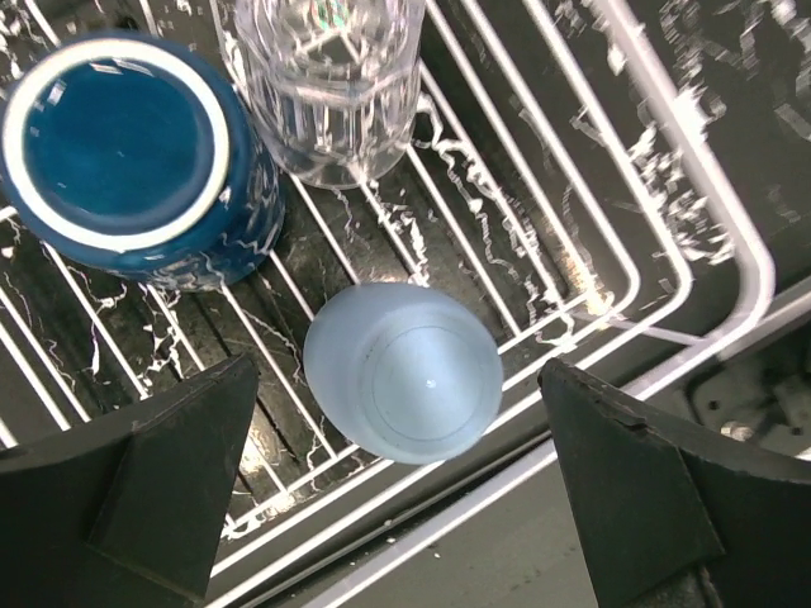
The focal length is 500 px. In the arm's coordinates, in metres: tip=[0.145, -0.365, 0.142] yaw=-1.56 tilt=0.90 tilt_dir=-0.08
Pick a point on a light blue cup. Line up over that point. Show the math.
Light blue cup: pixel (403, 370)
Where the gripper would land: (399, 370)
Offset right in the image ≈ 0.001 m
Offset up in the image ≈ 0.000 m
Image right, in the arm's axes = (cos(yaw), sin(yaw)) = (cos(-1.56), sin(-1.56)) = (0.011, -1.000)
Image up, in the arm's axes = (-sin(yaw), cos(yaw)) = (1.000, 0.011)
Move = offset right · image right + offset up · image up = 0.001 · (0.011, -1.000) + 0.000 · (1.000, 0.011) = (0.000, -0.001) m
Goal = tip + move = (0.145, -0.365) + (0.000, -0.001) = (0.145, -0.366) m
Distance to move = √(0.000² + (-0.001)²) = 0.001 m
Lined up already (within 0.02 m)? 0.001 < 0.02, so yes
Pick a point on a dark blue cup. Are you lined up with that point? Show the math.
Dark blue cup: pixel (136, 165)
Where the gripper would land: (399, 370)
Offset right in the image ≈ -0.088 m
Offset up in the image ≈ 0.067 m
Image right, in the arm's axes = (cos(yaw), sin(yaw)) = (cos(-1.56), sin(-1.56)) = (0.011, -1.000)
Image up, in the arm's axes = (-sin(yaw), cos(yaw)) = (1.000, 0.011)
Move = offset right · image right + offset up · image up = -0.088 · (0.011, -1.000) + 0.067 · (1.000, 0.011) = (0.066, 0.089) m
Goal = tip + move = (0.145, -0.365) + (0.066, 0.089) = (0.211, -0.276) m
Distance to move = √(0.066² + 0.089²) = 0.111 m
Lined up (within 0.02 m)? 0.111 ≥ 0.02, so no
